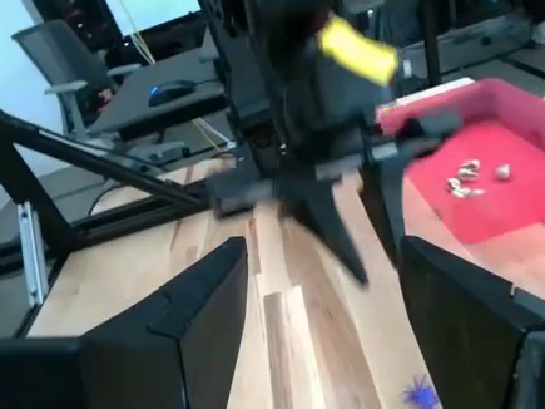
How far should I advance the hand so its fingertips are level with the small purple spider at <417, 390>? Roughly is fine.
Answer: about 6 in
Do I correct left or right to get aligned with the small purple spider at <417, 390>?
Answer: right
